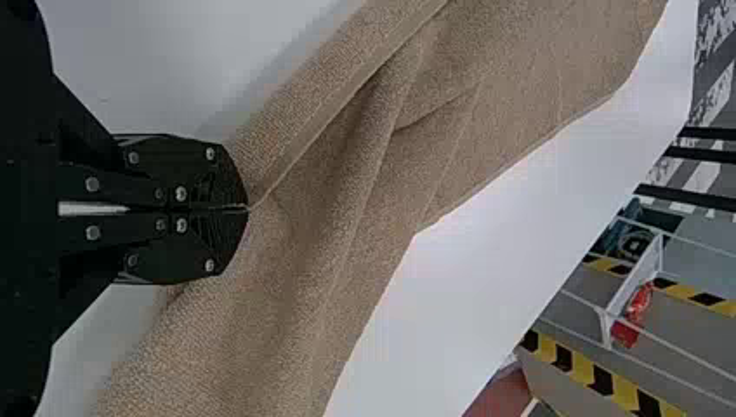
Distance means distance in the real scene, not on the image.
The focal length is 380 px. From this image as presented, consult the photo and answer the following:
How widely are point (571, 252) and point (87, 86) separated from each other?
0.531m

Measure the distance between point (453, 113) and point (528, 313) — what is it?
0.311 m

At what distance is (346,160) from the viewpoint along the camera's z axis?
230mm

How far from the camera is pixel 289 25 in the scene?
214mm

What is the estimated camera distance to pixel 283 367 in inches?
9.03

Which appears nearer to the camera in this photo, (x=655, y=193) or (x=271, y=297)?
(x=271, y=297)

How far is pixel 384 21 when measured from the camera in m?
0.231

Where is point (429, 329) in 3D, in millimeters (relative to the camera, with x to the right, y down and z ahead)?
(53, 117, 359)

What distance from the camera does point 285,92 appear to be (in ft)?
0.686

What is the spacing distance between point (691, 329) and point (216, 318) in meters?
2.295

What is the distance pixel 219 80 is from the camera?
7.88 inches

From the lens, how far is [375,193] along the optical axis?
0.266 meters

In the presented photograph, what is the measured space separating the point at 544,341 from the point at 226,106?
7.245ft

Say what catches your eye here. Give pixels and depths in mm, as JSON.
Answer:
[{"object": "towel", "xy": [346, 200], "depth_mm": 226}]

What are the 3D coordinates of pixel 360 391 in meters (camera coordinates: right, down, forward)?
(-0.012, 0.159, 0.323)

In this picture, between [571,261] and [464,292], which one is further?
[571,261]

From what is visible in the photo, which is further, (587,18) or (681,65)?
(681,65)

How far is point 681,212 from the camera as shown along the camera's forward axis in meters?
2.278
